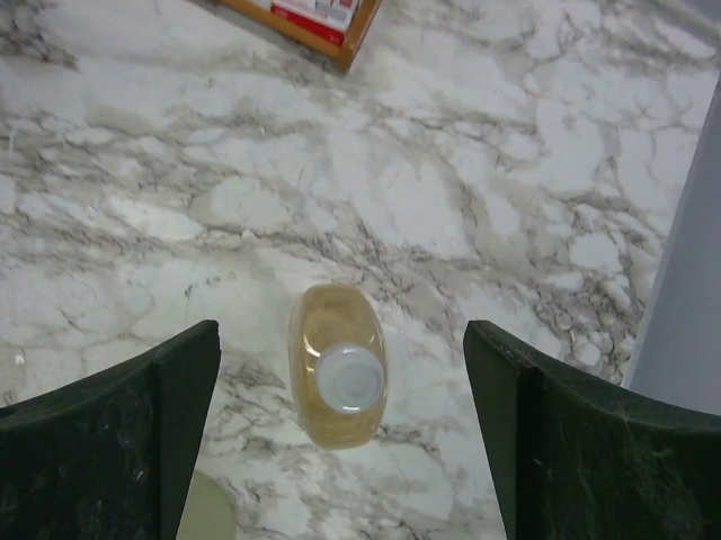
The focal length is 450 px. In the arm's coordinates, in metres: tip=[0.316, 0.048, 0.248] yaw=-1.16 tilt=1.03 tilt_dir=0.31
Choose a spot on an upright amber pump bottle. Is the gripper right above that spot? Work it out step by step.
Upright amber pump bottle: pixel (338, 383)
Going straight down, the gripper lands at: (322, 328)
Gap right in the picture ≈ 0.004 m
Gap up in the picture ≈ -0.024 m
Picture right, in the arm's axes = (cos(yaw), sin(yaw)) = (cos(-1.16), sin(-1.16)) = (0.399, -0.917)
Picture up, in the arm's axes = (-sin(yaw), cos(yaw)) = (0.917, 0.399)
Move = gap right · picture right + gap up · picture up = 0.004 · (0.399, -0.917) + (-0.024) · (0.917, 0.399) = (-0.020, -0.013) m
New position = tip + move = (0.316, 0.048) + (-0.020, -0.013) = (0.296, 0.035) m
Distance to move = √((-0.020)² + (-0.013)²) = 0.024 m
Lined up (within 0.02 m)? 0.024 ≥ 0.02, so no
